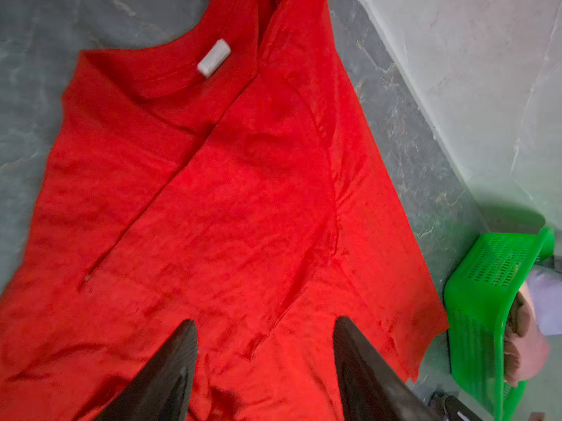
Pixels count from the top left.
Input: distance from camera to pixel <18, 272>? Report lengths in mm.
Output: 130 mm
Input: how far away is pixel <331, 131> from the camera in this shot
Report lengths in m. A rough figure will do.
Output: 0.24 m
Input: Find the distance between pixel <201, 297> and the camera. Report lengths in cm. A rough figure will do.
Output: 20 cm
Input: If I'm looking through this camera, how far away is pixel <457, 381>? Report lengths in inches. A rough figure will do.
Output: 23 in
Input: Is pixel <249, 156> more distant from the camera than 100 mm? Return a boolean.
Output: true
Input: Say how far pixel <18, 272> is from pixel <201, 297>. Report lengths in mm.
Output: 116 mm
